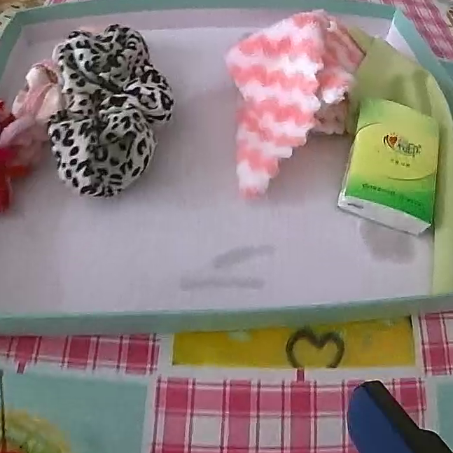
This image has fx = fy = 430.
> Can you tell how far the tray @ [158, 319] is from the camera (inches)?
About 6.7 in from the camera.
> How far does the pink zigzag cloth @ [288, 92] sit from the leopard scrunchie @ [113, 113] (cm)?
My estimate is 8.9 cm.
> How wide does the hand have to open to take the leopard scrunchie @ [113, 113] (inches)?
2.6 in or so.
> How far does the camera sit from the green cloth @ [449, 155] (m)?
I'd say 0.189 m.
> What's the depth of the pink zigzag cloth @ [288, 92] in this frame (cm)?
I'd estimate 20.1 cm.
